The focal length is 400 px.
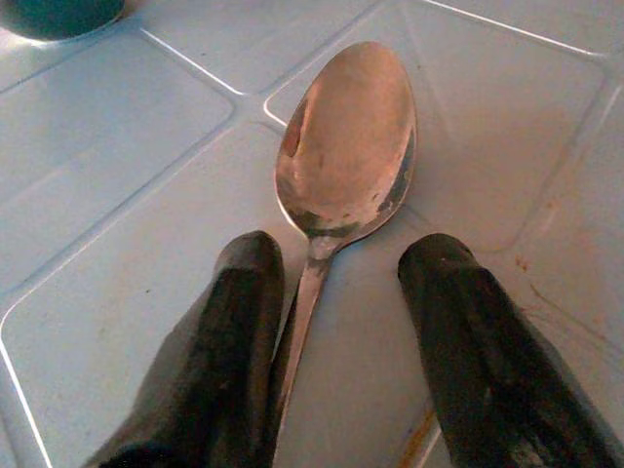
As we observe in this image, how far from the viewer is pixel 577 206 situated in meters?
0.115

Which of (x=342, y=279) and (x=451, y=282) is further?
(x=342, y=279)

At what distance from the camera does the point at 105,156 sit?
5.56 inches

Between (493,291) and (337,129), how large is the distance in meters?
0.067

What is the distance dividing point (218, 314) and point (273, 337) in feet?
0.051

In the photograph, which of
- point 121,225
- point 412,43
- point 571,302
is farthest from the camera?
point 412,43

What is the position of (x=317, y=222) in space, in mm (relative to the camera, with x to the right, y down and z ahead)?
(1, -2, 113)

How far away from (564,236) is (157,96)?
0.499 feet

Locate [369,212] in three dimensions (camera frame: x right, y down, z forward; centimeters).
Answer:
(1.6, -0.5, 11.1)

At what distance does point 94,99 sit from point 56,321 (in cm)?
9.9

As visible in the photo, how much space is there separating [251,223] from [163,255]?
2.7 cm

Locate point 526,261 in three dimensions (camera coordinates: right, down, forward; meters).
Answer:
(0.058, 0.009, 0.106)

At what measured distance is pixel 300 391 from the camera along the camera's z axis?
9.0 centimetres

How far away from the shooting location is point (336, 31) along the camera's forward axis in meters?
0.169

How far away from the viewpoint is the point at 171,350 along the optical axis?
64 millimetres

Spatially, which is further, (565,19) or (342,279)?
(565,19)

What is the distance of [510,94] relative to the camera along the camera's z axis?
0.463ft

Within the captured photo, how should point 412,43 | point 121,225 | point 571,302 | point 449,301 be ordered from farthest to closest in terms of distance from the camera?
point 412,43 > point 121,225 > point 571,302 > point 449,301

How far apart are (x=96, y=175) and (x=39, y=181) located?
2.0 centimetres

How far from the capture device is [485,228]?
0.111 m

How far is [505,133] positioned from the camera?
131 millimetres

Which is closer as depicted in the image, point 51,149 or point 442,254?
point 442,254

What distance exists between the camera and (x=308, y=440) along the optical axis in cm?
8.6
